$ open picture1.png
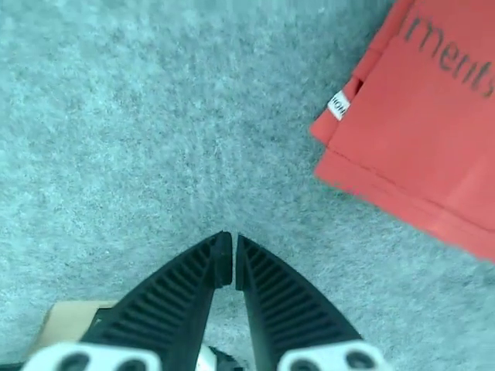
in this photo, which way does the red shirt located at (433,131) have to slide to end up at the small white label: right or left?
left

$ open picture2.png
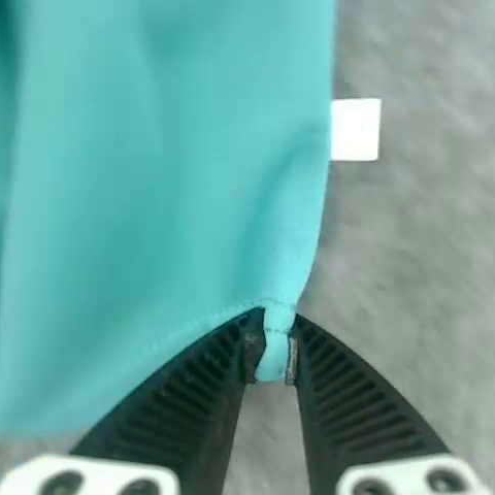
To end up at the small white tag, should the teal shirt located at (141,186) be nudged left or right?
right

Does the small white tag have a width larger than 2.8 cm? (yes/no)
no

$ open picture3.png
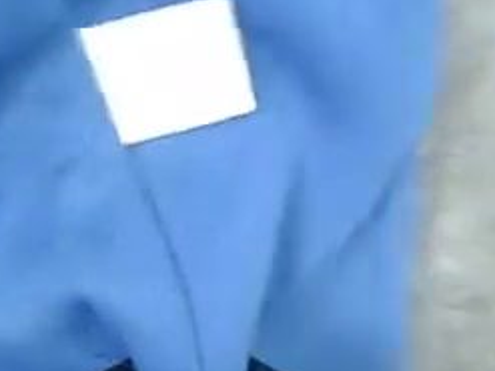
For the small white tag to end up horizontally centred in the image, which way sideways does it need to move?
right

